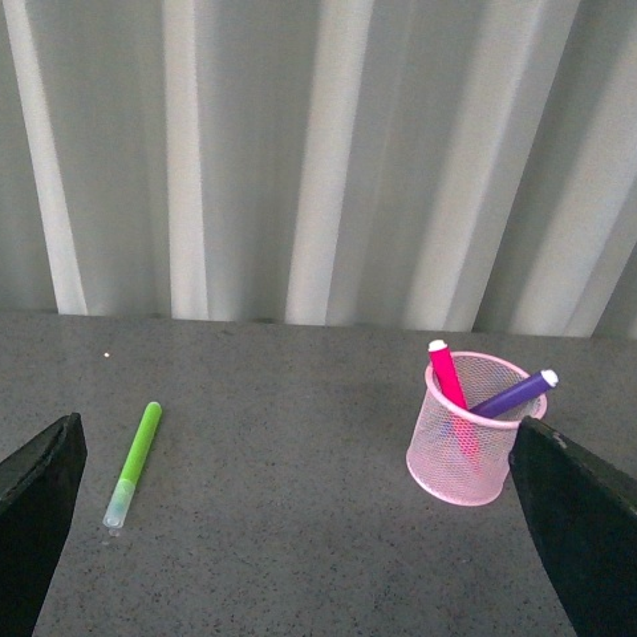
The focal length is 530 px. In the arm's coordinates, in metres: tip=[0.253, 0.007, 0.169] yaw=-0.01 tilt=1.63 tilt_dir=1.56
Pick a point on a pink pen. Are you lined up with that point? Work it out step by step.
Pink pen: at (438, 351)
Going straight down, the gripper lands: below the image
Error right in the image ≈ 0.139 m
Error up in the image ≈ 0.263 m
Image right, in the arm's axes = (cos(yaw), sin(yaw)) = (cos(-0.01), sin(-0.01)) = (1.000, -0.010)
Image up, in the arm's axes = (-sin(yaw), cos(yaw)) = (0.010, 1.000)
Move = error right · image right + error up · image up = 0.139 · (1.000, -0.010) + 0.263 · (0.010, 1.000) = (0.142, 0.262) m
Goal = tip + move = (0.253, 0.007) + (0.142, 0.262) = (0.395, 0.269) m
Distance to move = √(0.142² + 0.262²) = 0.298 m
Lined up (within 0.02 m)? 0.298 ≥ 0.02, so no
